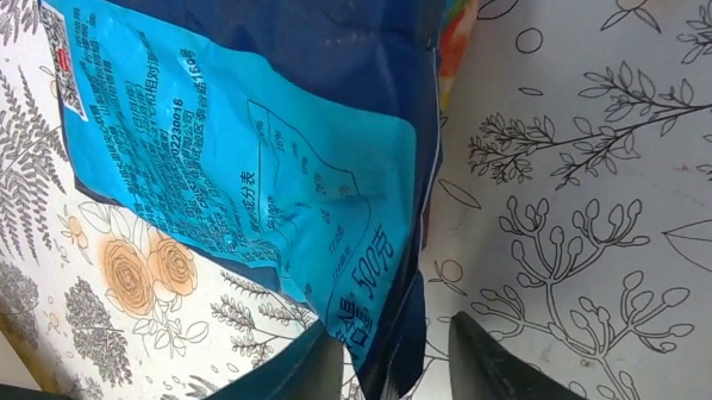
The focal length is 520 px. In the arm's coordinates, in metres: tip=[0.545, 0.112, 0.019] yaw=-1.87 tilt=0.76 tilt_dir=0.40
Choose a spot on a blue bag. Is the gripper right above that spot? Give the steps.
Blue bag: pixel (247, 80)
Spot straight below the gripper: (415, 308)
Offset right in the image ≈ -0.007 m
Offset up in the image ≈ 0.067 m
Image right, in the arm's axes = (cos(yaw), sin(yaw)) = (cos(-1.87), sin(-1.87)) = (-0.295, -0.956)
Image up, in the arm's axes = (-sin(yaw), cos(yaw)) = (0.956, -0.295)
Move = offset right * image right + offset up * image up = -0.007 * (-0.295, -0.956) + 0.067 * (0.956, -0.295) = (0.066, -0.013) m
New position = tip + move = (0.545, 0.112) + (0.066, -0.013) = (0.611, 0.099) m
Distance to move = sqrt(0.066^2 + (-0.013)^2) = 0.067 m
Lined up (within 0.02 m)? 0.067 >= 0.02, so no
